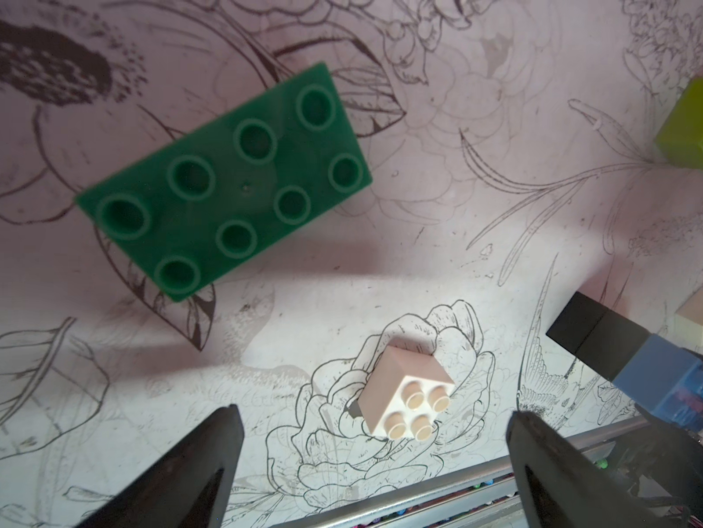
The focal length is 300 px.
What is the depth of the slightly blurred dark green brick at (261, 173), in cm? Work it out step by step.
True size ≈ 6.0 cm
Endpoints: (123, 251), (350, 124)
Size in the image = √((350 − 123)² + (251 − 124)²) = 260 px
Distance = focal length × true size ÷ size in the image = 300 × 6.0 ÷ 260 = 6.9 cm
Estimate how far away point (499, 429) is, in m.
0.210
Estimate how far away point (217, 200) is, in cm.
7.1
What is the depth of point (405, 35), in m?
0.093
